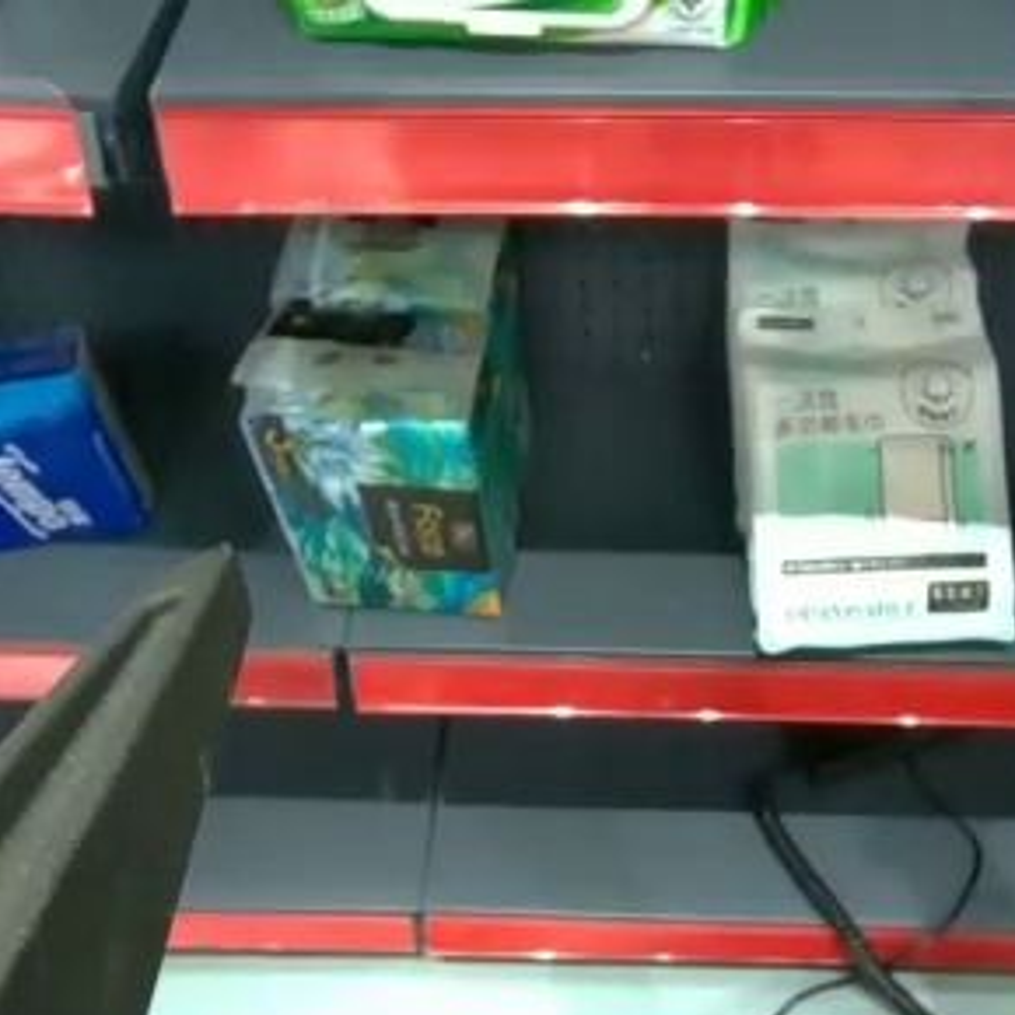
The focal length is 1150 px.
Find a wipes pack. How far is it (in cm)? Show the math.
Position in the image: (866, 372)
Opposite edges: (735, 439), (1000, 422)
Size in pixels = √((1000 − 735)² + (439 − 422)²) = 266 px
Actual size ≈ 17.7 cm
Distance = focal length × actual size ÷ size in pixels = 1150 × 17.7 ÷ 266 = 76.5 cm
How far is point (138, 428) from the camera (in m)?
0.921
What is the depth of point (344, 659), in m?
0.801
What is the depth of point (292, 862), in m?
1.099
